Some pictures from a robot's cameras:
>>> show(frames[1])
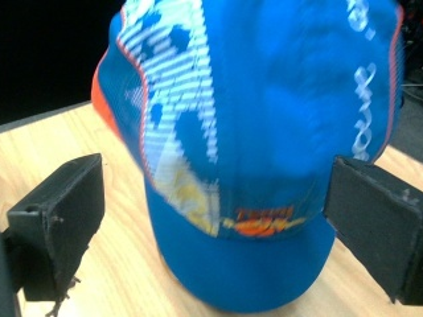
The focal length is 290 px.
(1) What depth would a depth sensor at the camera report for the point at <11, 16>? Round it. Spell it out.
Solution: Thirty-seven inches.
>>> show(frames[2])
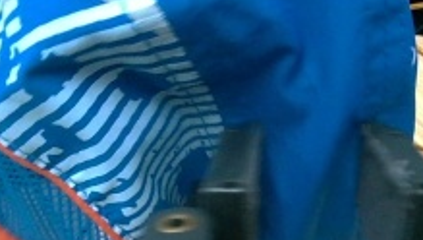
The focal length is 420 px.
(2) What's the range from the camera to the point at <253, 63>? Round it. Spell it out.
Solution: Five inches.
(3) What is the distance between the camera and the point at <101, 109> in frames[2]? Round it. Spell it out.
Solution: Five inches.
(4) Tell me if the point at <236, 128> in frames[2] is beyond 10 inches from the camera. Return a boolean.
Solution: False
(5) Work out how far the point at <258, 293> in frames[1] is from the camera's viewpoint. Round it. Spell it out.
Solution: Nine inches.
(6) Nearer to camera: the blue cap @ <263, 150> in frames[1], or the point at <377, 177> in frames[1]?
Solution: The point at <377, 177> in frames[1].
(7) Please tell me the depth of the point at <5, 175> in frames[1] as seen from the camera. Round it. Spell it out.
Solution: Fourteen inches.
